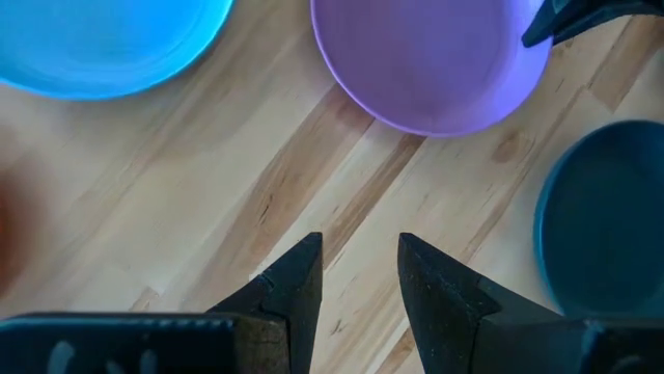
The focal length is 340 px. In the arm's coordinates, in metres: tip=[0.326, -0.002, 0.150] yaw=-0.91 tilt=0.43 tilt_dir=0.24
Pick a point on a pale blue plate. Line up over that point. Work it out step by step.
Pale blue plate: at (90, 50)
Spot straight below the gripper: (311, 222)
Error right in the picture ≈ -0.156 m
Error up in the picture ≈ 0.122 m
Picture right, in the arm's axes = (cos(yaw), sin(yaw)) = (cos(-0.91), sin(-0.91)) = (0.614, -0.790)
Picture up, in the arm's axes = (-sin(yaw), cos(yaw)) = (0.790, 0.614)
Move = error right · picture right + error up · picture up = -0.156 · (0.614, -0.790) + 0.122 · (0.790, 0.614) = (0.001, 0.198) m
New position = tip + move = (0.326, -0.002) + (0.001, 0.198) = (0.327, 0.196) m
Distance to move = √(0.001² + 0.198²) = 0.198 m
Lined up already (within 0.02 m)? 0.198 ≥ 0.02, so no
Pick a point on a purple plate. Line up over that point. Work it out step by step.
Purple plate: at (430, 60)
Spot straight below the gripper: (311, 222)
Error right in the picture ≈ 0.100 m
Error up in the picture ≈ 0.135 m
Picture right, in the arm's axes = (cos(yaw), sin(yaw)) = (cos(-0.91), sin(-0.91)) = (0.614, -0.790)
Picture up, in the arm's axes = (-sin(yaw), cos(yaw)) = (0.790, 0.614)
Move = error right · picture right + error up · picture up = 0.100 · (0.614, -0.790) + 0.135 · (0.790, 0.614) = (0.168, 0.004) m
New position = tip + move = (0.326, -0.002) + (0.168, 0.004) = (0.494, 0.002) m
Distance to move = √(0.168² + 0.004²) = 0.168 m
Lined up already (within 0.02 m)? 0.168 ≥ 0.02, so no
